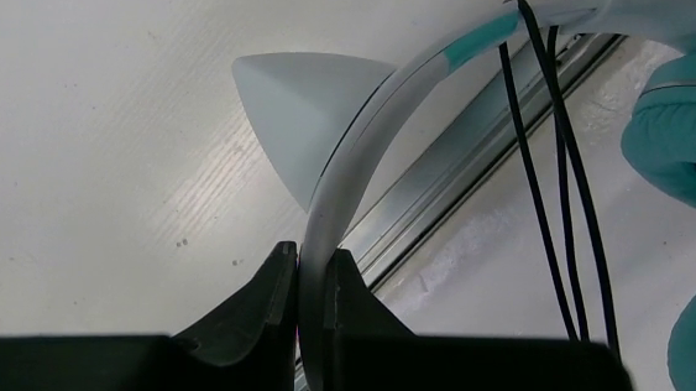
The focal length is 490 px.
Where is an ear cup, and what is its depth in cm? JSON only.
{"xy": [669, 134], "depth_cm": 14.9}
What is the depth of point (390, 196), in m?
0.334
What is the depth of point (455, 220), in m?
0.331
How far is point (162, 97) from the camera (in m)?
0.325
